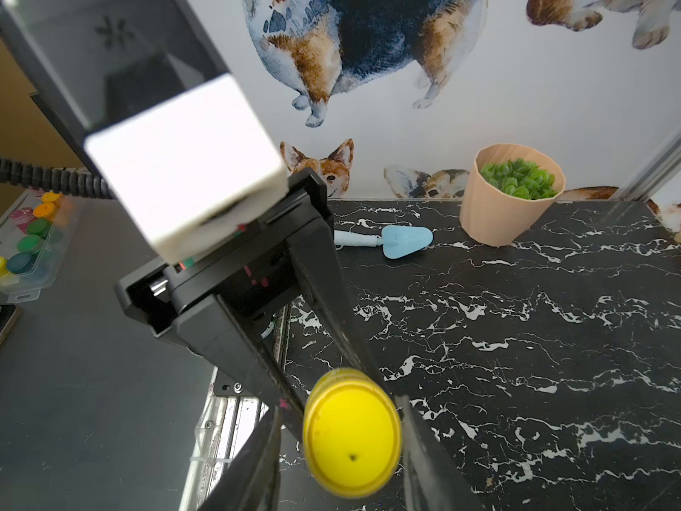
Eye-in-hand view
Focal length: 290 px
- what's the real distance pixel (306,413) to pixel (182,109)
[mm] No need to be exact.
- 88 millimetres
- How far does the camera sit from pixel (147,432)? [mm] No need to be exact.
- 358 millimetres
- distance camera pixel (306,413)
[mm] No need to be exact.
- 96 millimetres
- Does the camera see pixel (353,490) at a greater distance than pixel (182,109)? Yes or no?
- Yes
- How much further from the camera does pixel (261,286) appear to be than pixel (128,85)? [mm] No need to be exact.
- 96 millimetres
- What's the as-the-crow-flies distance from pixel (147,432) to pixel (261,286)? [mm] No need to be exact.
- 349 millimetres
